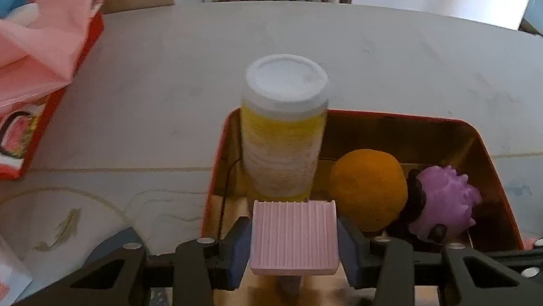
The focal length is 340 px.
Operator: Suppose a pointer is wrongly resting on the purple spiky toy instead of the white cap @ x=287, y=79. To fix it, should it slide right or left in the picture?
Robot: left
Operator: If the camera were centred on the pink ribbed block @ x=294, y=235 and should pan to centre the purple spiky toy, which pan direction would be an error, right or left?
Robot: left
